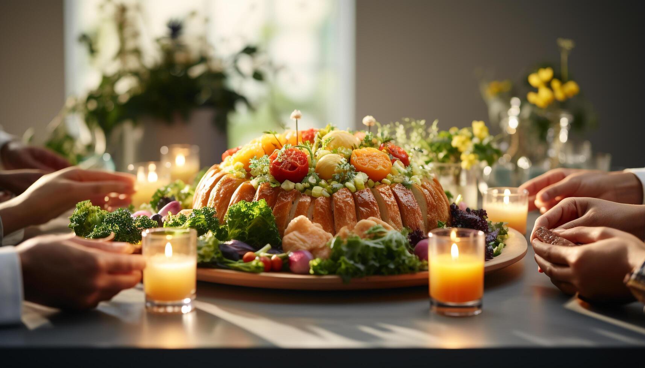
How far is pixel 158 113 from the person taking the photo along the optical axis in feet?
18.2

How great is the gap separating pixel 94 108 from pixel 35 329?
4740 mm

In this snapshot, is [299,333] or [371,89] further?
[371,89]

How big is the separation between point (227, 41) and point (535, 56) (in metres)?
4.65

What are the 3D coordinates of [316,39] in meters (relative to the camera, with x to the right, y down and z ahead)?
(-0.09, -2.15, 8.66)

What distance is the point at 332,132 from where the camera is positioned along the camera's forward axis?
2482mm

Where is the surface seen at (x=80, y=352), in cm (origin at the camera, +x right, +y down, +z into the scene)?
(-59, 41, 143)

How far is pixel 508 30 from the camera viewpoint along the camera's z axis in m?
8.12

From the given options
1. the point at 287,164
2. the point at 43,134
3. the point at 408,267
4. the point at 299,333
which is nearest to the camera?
the point at 299,333

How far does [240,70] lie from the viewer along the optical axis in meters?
5.89

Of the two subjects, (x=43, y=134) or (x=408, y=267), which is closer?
(x=408, y=267)

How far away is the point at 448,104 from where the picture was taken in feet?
27.3

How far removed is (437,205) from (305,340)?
3.76ft

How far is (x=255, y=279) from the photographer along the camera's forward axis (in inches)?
72.7

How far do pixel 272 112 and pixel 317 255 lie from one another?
22.5 ft

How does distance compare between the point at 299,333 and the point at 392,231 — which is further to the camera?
the point at 392,231

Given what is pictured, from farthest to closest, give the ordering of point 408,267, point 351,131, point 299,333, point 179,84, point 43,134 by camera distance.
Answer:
1. point 43,134
2. point 179,84
3. point 351,131
4. point 408,267
5. point 299,333

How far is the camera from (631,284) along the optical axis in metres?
1.52

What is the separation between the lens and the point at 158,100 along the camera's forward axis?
219 inches

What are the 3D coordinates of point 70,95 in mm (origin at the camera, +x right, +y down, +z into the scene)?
(-3514, -1238, 8141)

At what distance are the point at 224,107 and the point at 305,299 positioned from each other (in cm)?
412

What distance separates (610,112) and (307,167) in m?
7.11

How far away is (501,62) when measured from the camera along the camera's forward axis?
8172mm
